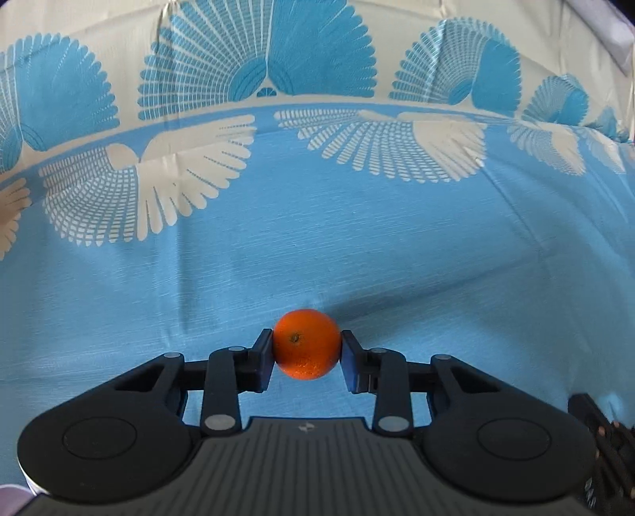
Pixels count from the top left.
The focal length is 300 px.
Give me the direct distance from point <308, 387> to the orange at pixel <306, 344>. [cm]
4 cm
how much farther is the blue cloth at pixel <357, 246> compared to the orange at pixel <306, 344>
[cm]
8 cm
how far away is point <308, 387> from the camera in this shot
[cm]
16 cm
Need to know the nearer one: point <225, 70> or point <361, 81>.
point <225, 70>
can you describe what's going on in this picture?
a black two-fingered gripper has a small orange fruit between its fingertips. below it is a blue cloth with a cream border and fan-like patterns in blue and cream.
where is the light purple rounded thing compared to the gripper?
it's next to the gripper, at the lower left edge of the view.
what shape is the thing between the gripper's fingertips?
it's round, like a small ball.
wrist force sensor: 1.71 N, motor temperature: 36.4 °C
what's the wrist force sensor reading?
1.71 N
